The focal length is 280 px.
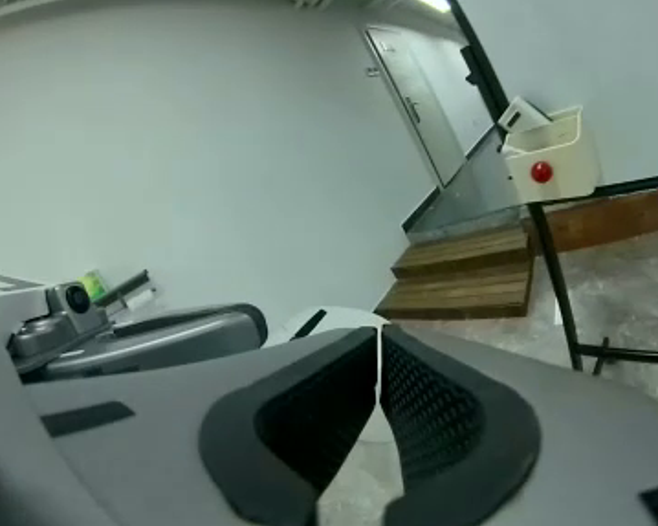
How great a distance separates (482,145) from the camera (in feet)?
11.465

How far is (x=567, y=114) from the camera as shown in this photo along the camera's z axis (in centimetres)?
27.8

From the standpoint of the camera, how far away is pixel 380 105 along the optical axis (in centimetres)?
224.3

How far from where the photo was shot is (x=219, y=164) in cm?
139.4

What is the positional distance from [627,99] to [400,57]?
127.31 inches

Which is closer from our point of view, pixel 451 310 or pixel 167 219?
pixel 167 219

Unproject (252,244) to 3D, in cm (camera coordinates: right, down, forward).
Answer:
(-40.9, -8.8, 148.6)

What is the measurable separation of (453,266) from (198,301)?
1.473 metres

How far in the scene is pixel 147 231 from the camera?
1187 millimetres

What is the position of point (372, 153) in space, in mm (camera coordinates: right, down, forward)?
(346, -889, 2105)

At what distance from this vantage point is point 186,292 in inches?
50.25

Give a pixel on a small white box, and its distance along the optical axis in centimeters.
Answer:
(547, 154), 27.4 centimeters

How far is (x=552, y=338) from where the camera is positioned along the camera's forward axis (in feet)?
3.298

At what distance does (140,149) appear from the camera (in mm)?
1159

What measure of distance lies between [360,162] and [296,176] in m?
0.615

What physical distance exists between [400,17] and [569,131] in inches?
159.84

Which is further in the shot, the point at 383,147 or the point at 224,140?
the point at 383,147

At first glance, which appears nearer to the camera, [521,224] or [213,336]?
[213,336]
